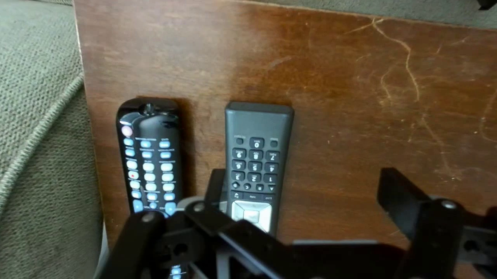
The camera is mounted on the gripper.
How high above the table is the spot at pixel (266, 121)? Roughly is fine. It's 2 cm up.
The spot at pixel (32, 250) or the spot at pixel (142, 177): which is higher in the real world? It's the spot at pixel (32, 250).
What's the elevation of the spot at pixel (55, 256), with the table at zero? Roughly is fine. It's 5 cm up.
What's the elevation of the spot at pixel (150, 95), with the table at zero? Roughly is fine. It's 0 cm up.
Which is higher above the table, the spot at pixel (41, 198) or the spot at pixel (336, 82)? It's the spot at pixel (41, 198).
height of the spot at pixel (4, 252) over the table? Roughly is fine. Its height is 8 cm.
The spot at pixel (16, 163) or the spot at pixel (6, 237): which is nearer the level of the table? It's the spot at pixel (16, 163).
